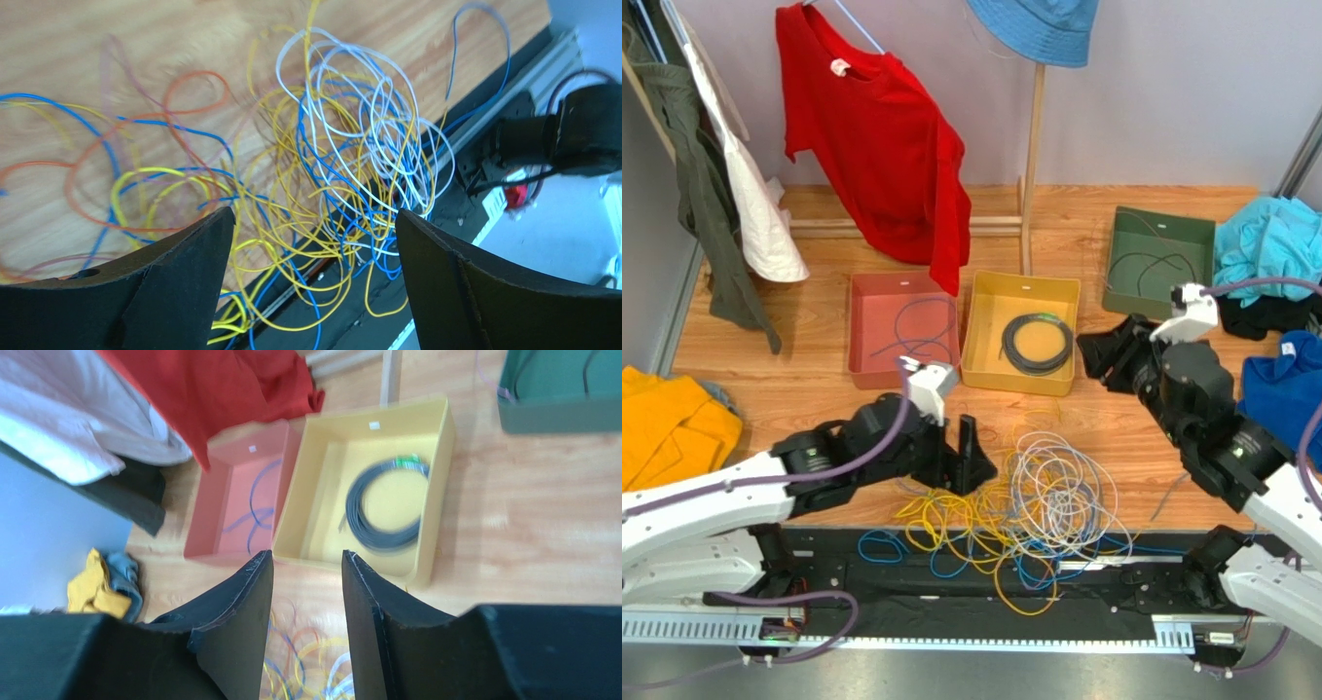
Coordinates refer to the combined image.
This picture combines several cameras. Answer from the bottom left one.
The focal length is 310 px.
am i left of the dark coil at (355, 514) yes
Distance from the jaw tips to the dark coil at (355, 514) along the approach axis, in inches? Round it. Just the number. 7
